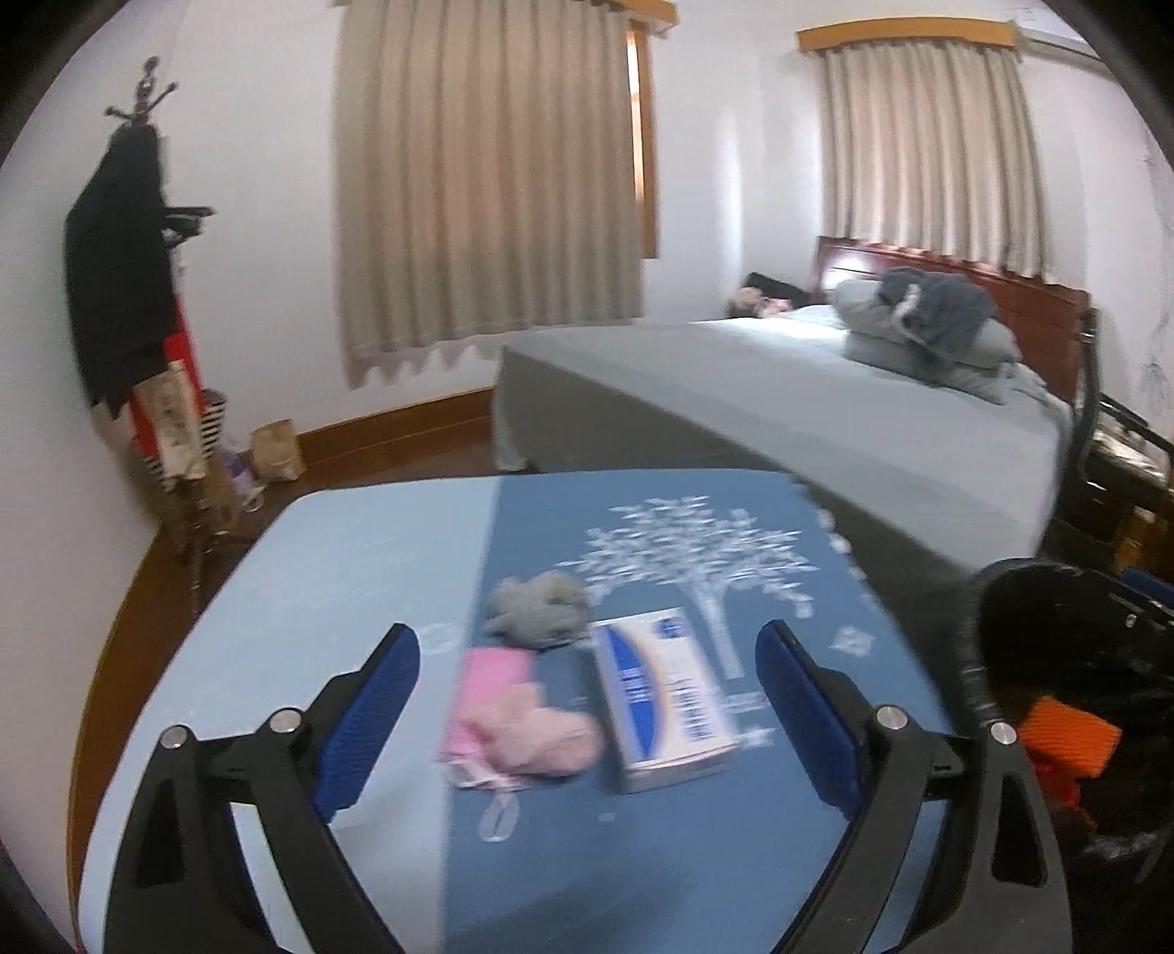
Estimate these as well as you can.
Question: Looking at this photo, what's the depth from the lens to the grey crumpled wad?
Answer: Roughly 26.9 centimetres

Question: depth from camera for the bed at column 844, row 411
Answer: Roughly 82.7 centimetres

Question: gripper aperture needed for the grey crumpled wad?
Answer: Roughly 4.6 centimetres

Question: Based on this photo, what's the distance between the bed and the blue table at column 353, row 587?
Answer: Roughly 92.6 centimetres

